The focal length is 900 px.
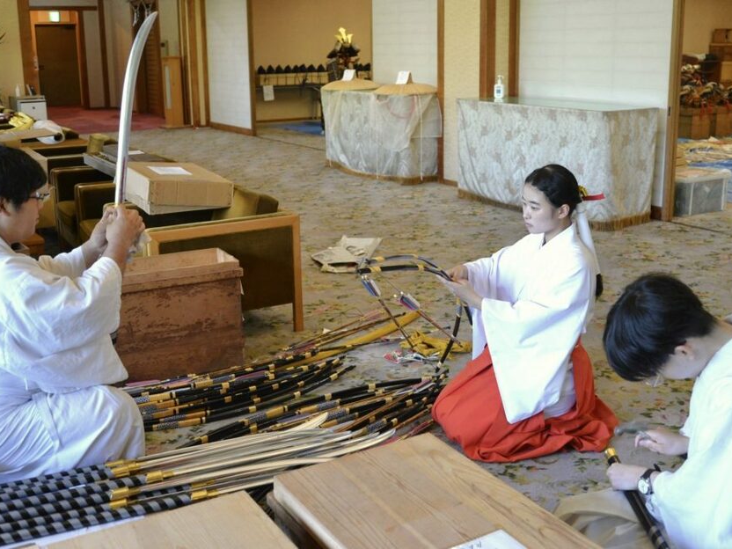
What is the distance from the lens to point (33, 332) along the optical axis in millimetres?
2346

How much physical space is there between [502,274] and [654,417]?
32.2 inches

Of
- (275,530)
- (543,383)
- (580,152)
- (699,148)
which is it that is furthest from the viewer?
(699,148)

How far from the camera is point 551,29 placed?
7.50m

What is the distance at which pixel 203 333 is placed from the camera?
387cm

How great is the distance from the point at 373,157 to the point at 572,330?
6.25 metres

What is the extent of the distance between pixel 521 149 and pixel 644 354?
5473 mm

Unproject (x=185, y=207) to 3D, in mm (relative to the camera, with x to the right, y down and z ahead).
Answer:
(-913, -340, 4547)

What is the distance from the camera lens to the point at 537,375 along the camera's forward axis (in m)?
3.05

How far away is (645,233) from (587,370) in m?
3.53

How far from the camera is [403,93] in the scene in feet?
27.9

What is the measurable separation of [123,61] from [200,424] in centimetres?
1704

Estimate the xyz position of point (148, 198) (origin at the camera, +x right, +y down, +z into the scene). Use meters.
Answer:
(-1.06, -0.37, 4.38)

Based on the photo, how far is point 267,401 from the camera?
11.6 ft

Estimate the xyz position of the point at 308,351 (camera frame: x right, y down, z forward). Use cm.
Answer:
(-26, 35, 405)

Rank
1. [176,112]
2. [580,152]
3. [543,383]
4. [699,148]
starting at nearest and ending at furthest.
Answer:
[543,383] → [580,152] → [699,148] → [176,112]

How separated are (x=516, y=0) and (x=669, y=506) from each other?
6.54m

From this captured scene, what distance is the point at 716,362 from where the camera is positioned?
6.20 ft

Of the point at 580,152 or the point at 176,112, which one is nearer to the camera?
the point at 580,152

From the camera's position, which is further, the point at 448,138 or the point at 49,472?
the point at 448,138

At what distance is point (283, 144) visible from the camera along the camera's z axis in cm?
1226

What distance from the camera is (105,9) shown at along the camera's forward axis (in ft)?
62.0
